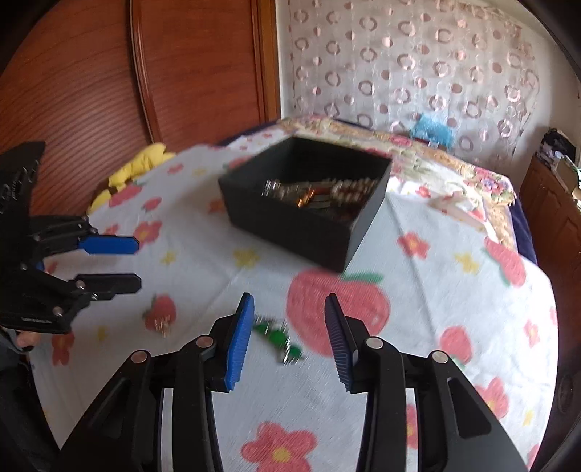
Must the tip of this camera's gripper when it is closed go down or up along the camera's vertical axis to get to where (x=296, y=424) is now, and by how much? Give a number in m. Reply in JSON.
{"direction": "down", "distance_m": 0.074}

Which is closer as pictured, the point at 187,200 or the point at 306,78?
the point at 187,200

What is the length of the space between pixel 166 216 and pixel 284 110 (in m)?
2.293

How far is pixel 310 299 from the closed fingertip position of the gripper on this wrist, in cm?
4.2

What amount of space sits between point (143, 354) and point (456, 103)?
2.146 metres

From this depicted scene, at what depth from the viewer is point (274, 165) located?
247mm

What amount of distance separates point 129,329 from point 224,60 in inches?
47.42

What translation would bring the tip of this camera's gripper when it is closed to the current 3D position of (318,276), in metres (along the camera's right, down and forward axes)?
(0.023, -0.011, 0.054)

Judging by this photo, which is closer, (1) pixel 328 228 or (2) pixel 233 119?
(1) pixel 328 228

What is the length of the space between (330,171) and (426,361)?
0.762ft

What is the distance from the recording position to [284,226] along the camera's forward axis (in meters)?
0.179

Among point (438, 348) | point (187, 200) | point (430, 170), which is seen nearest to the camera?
point (438, 348)

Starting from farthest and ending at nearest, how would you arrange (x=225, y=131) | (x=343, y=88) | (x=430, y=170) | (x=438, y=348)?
(x=343, y=88)
(x=225, y=131)
(x=430, y=170)
(x=438, y=348)

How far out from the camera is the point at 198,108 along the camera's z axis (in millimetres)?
843

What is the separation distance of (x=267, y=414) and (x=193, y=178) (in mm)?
327

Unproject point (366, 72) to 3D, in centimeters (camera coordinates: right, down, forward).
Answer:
(66.2, -147.3, 140.3)

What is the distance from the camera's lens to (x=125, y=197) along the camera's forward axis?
0.306 metres

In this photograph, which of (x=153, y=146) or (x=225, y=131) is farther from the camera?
(x=225, y=131)

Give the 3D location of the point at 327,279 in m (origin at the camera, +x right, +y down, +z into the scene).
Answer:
(0.031, 0.029, 0.180)

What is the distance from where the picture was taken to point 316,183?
8.94 inches

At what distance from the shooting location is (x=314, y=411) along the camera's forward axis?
11.0cm

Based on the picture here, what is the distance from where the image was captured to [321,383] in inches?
4.87

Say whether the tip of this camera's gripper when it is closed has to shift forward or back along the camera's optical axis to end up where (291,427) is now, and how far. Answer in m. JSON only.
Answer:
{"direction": "back", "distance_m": 0.025}

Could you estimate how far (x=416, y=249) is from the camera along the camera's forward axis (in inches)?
7.70

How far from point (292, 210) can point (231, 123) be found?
1136 millimetres

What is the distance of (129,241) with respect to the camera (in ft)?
0.543

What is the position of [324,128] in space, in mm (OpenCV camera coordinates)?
(207, -688, 1189)
